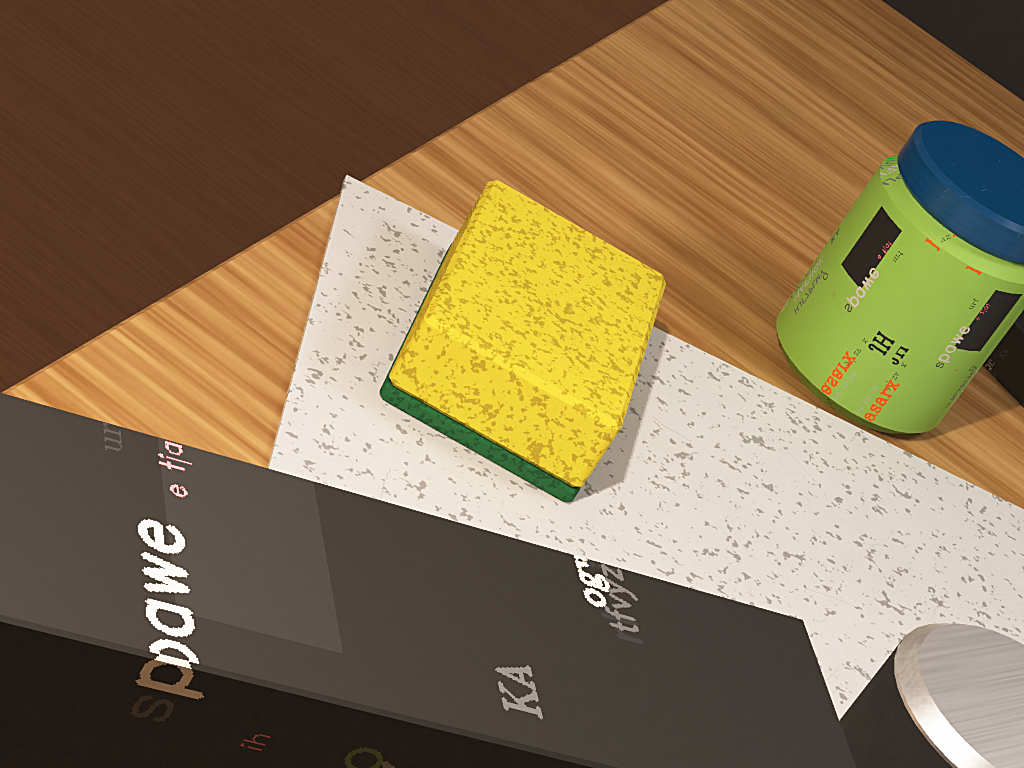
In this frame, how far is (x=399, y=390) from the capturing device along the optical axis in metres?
0.857

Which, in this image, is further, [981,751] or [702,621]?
[981,751]

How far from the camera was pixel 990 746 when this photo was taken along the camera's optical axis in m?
0.640

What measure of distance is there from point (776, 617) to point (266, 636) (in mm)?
134

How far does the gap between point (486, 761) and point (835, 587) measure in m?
0.416

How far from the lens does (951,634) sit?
670 millimetres

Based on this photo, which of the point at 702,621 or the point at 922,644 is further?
the point at 922,644

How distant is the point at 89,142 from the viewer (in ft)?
7.435

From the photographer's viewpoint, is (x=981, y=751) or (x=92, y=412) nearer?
(x=981, y=751)

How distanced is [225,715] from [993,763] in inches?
8.75

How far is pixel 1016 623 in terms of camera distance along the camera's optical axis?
0.946 meters

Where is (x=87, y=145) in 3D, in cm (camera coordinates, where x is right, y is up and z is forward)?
(-35.2, 19.8, 226.1)

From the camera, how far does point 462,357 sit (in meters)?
0.846

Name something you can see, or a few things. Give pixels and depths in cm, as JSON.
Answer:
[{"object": "sponge", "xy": [528, 342], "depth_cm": 86.0}]

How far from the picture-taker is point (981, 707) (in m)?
0.651

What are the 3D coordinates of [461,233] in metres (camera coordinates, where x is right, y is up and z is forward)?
(-0.017, 0.050, 0.912)

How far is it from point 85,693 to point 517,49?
2368 millimetres

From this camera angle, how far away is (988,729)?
0.645 meters
